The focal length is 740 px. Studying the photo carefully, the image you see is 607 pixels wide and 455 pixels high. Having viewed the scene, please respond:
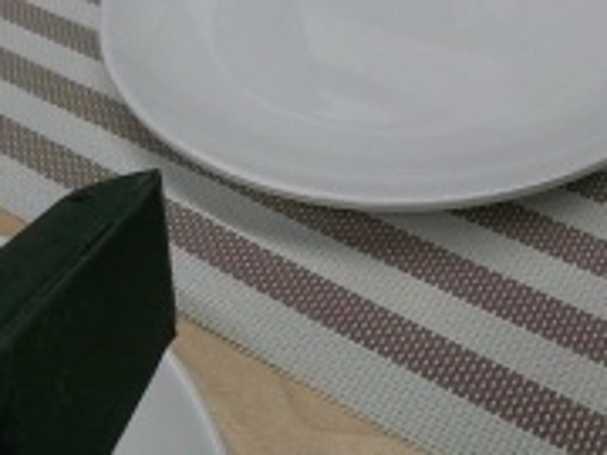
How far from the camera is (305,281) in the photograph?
0.190m

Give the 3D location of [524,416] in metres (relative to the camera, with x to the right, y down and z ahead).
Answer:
(0.049, 0.042, 0.160)

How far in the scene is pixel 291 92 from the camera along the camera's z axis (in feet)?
0.754

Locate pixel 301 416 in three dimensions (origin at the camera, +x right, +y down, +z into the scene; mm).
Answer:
(0, 42, 169)

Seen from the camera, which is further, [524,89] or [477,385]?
[524,89]

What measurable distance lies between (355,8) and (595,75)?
0.284 feet

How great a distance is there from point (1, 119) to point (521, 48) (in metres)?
0.167

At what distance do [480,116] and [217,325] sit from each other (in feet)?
0.315

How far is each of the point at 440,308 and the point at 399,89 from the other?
0.077 m

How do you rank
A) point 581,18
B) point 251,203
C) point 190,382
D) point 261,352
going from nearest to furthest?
point 190,382, point 261,352, point 251,203, point 581,18

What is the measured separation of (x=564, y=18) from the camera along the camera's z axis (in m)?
0.235

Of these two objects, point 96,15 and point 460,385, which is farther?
point 96,15

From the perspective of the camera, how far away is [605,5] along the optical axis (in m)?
0.234

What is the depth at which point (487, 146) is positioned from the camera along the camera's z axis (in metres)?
0.202

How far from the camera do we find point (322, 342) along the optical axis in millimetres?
179

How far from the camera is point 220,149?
0.657 ft

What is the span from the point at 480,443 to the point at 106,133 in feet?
0.474

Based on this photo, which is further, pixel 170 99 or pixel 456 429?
pixel 170 99

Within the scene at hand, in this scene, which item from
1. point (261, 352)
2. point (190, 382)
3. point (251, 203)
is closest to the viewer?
point (190, 382)

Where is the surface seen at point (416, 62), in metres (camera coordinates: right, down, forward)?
(0.037, -0.054, 0.231)

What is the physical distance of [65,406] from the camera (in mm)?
72

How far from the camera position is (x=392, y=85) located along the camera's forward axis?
225 millimetres

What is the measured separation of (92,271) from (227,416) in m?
0.107
